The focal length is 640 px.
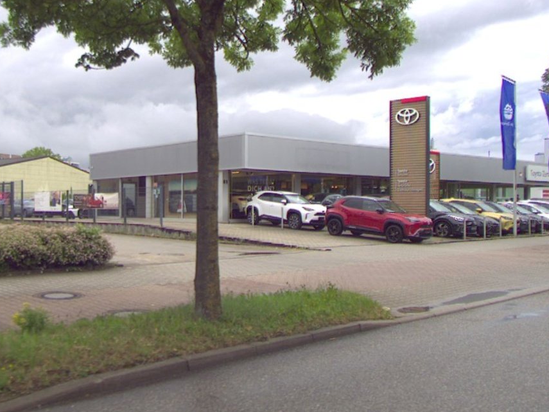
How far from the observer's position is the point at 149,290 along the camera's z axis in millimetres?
10330

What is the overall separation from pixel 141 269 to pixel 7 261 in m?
2.75

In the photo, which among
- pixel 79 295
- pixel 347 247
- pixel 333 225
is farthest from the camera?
pixel 333 225

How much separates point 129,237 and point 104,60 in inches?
614

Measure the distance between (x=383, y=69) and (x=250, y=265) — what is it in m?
6.40

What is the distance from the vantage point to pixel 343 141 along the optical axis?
33.5 meters

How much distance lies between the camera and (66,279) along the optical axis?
35.8 feet

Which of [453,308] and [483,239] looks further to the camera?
[483,239]

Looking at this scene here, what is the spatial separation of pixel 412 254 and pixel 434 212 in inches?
327

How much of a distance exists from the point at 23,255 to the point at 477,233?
2380 cm

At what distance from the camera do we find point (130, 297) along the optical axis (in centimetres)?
930

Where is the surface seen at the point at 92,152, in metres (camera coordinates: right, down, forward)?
(-11.20, -3.20, 38.21)

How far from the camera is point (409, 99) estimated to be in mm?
27444

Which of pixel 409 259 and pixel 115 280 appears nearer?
pixel 115 280

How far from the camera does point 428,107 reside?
27.1 metres

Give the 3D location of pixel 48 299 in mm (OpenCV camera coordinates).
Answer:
(-3269, 1315, 8868)

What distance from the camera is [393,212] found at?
24.6 m

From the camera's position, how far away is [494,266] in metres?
16.8

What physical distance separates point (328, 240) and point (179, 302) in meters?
13.7

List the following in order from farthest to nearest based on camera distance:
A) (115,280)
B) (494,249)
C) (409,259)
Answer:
(494,249)
(409,259)
(115,280)

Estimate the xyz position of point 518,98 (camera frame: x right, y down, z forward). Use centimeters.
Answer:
(1095, -477, 3222)

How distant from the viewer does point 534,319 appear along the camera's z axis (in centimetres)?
966

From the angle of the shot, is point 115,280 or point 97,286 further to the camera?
point 115,280
